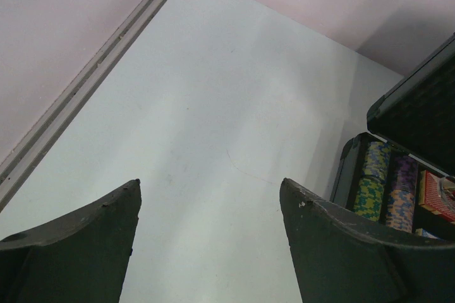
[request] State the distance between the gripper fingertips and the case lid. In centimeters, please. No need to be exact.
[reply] approx. 42 centimeters
